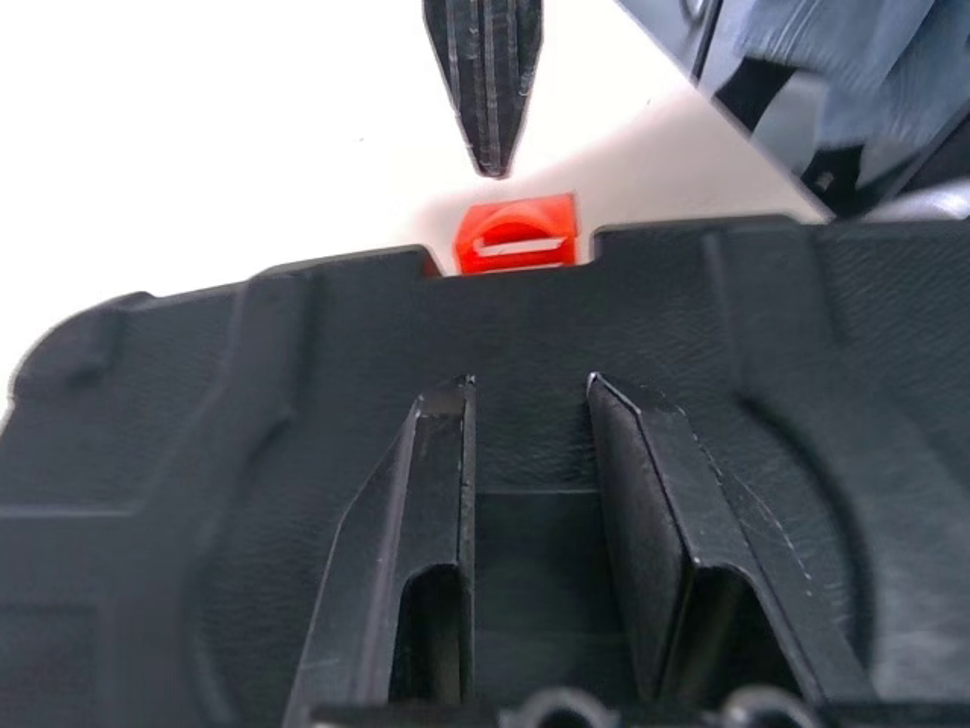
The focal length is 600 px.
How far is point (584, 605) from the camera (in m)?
0.08
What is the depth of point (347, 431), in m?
0.11
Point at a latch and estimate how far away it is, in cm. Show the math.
Location: (516, 234)
Edges: (453, 240), (578, 228)
Size in pixels = √((578 - 453)² + (240 - 228)²) = 126 px
Real size ≈ 2.8 cm
Depth = focal length · real size / size in pixels = 600 · 2.8 / 126 = 13.3 cm
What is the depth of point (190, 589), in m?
0.10
